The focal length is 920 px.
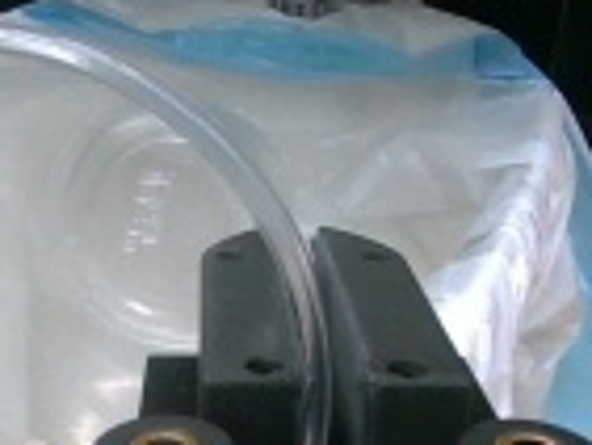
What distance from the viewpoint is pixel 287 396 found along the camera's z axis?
0.263ft

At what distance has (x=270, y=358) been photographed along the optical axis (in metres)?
0.083

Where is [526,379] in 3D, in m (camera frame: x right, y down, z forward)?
(0.050, 0.035, 0.206)

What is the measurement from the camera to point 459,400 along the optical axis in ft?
0.258

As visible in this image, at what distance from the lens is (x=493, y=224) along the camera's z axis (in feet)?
0.613

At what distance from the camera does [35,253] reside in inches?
5.93

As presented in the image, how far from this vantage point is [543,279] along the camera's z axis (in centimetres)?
19.6

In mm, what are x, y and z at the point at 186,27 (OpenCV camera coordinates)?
(-32, -57, 268)

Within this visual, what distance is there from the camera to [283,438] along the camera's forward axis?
0.263 feet

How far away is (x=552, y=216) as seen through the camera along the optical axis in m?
0.201

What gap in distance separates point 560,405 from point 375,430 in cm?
17.9

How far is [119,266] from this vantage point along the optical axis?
0.149 meters

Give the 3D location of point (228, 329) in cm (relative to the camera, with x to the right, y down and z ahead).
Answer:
(-0.7, 1.0, 8.9)
